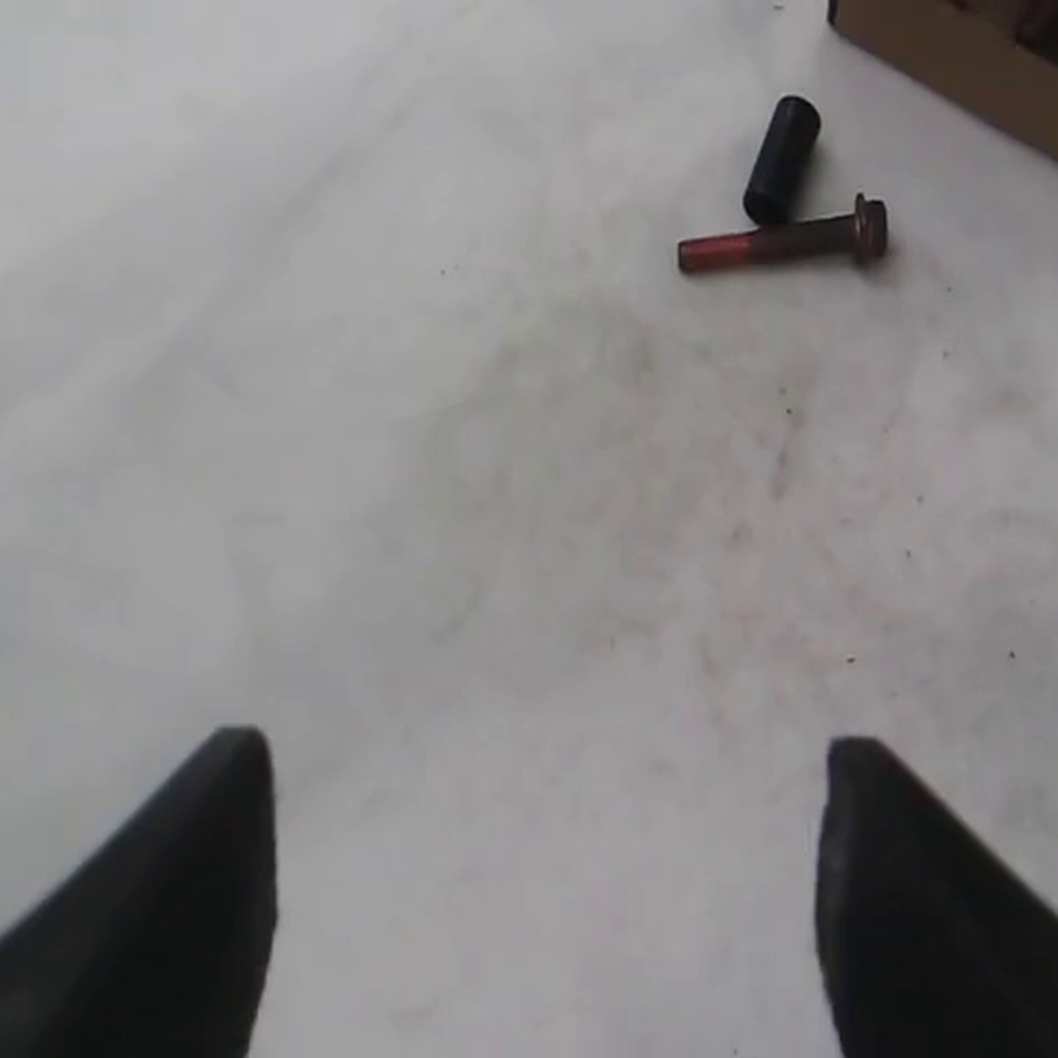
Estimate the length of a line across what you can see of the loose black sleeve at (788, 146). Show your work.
Physical span ≈ 4.5 cm
Edge pixels: (760, 226), (805, 99)
Span in the image = √((805 - 760)² + (226 - 99)²) = 135 px
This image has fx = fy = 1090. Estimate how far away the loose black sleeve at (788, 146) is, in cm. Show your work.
Distance = focal length · physical span / span in the image = 1090 · 4.5 / 135 = 36.3 cm
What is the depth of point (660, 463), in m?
0.325
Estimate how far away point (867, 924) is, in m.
0.105
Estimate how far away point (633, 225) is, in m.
0.349
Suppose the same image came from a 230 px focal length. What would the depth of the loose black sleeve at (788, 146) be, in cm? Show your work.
Distance = focal length · physical span / span in the image = 230 · 4.5 / 135 = 7.7 cm
